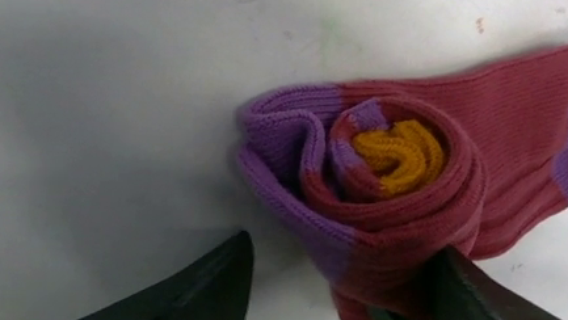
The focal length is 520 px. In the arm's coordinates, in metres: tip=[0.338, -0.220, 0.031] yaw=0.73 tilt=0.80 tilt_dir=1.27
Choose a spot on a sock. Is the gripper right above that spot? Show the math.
Sock: pixel (386, 172)
Spot straight below the gripper: (339, 249)
Offset right in the picture: about 0.011 m
Offset up in the picture: about 0.024 m
Picture right, in the arm's axes = (cos(yaw), sin(yaw)) = (cos(0.73), sin(0.73)) = (0.745, 0.667)
Picture up, in the arm's axes = (-sin(yaw), cos(yaw)) = (-0.667, 0.745)
Move = offset right * picture right + offset up * picture up = 0.011 * (0.745, 0.667) + 0.024 * (-0.667, 0.745) = (-0.008, 0.025) m
Target = tip + move = (0.338, -0.220) + (-0.008, 0.025) = (0.330, -0.195) m
Length of the move = sqrt((-0.008)^2 + 0.025^2) = 0.026 m
Lined up (within 0.02 m)? 0.026 >= 0.02, so no
